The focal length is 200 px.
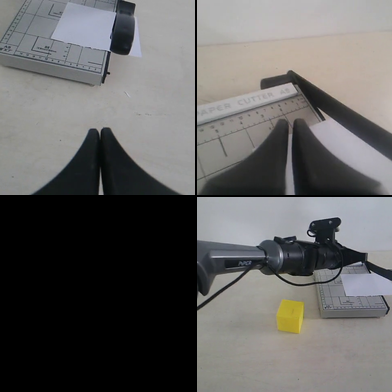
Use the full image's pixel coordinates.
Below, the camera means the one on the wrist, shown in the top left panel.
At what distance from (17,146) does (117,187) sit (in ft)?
0.839

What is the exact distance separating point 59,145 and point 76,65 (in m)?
0.126

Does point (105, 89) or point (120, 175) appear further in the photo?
point (105, 89)

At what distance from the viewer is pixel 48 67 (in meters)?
0.326

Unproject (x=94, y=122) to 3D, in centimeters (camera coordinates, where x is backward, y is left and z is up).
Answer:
(-31.7, 0.5, -3.9)

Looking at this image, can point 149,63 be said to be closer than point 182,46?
Yes

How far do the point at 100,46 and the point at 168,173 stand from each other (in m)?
0.226

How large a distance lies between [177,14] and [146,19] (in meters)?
0.089

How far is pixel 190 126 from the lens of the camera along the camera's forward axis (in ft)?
1.092

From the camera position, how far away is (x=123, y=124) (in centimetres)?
32.1

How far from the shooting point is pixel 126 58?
1.291 ft

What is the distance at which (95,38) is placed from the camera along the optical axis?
358 millimetres

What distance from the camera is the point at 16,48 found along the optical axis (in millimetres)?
327

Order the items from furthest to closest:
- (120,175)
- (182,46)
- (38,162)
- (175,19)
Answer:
1. (175,19)
2. (182,46)
3. (38,162)
4. (120,175)

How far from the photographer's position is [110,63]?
0.383 m

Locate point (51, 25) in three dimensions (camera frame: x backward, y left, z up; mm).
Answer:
(-363, 84, 131)

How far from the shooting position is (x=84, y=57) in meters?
0.332
